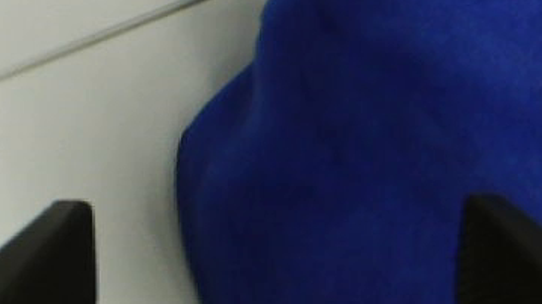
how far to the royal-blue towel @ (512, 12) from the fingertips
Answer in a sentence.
It measures 161 millimeters.
